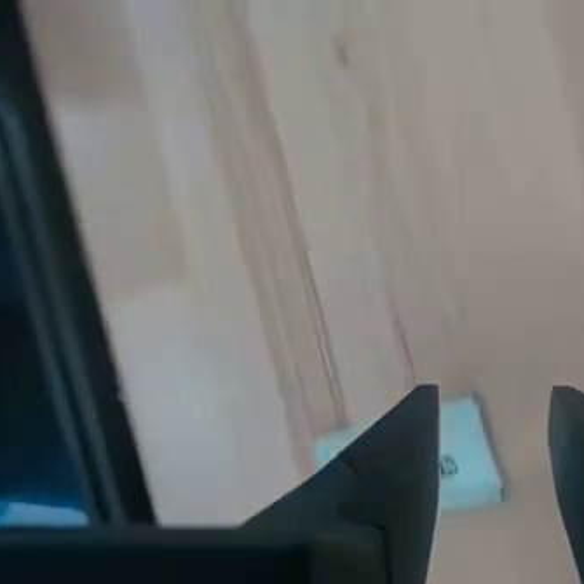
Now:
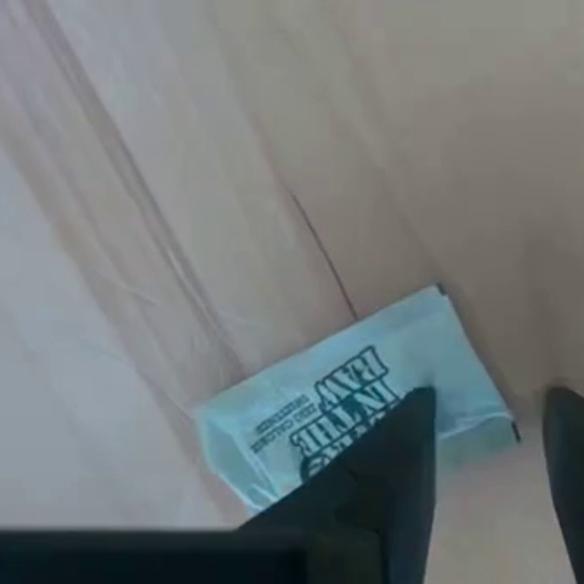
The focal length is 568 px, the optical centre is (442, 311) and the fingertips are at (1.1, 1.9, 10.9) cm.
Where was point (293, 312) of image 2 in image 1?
[384, 393]
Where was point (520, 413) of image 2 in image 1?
[508, 483]
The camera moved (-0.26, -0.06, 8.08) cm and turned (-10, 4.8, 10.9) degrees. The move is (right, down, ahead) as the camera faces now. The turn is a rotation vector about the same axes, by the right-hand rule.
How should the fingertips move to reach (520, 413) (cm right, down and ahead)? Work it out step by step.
In image 1: (508, 483)
Lens distortion: small
Corrected for the turn = (508, 483) rotated by (10, -4.8, -10.9) degrees = (480, 368)
Parallax in y = 368 − 413 = -45 px
Pixels from centre = 368 − 311 = 57 px
Depth = (focal length × move down − pixels from centre × move ahead) / parallax = (568 × (-0.06) − 57 × 8.08) / (-45) = (-34.08 − 460.56) / (-45) = -494.64 / (-45) = 11.0 cm
Right of the camera = (x − centre x) × depth / focal length = (520 − 442) × 11.0 / 568 = 1.5 cm
Down from the camera = (y − centre y) × depth / focal length = (413 − 311) × 11.0 / 568 = 2.0 cm
From the fingertips = (right, down, depth) − fingertips = (1.5, 2.0, 11.0) − (1.1, 1.9, 10.9) = (0.4, 0.1, 0.1) cm
Would closing now pinch that exact spot? yes
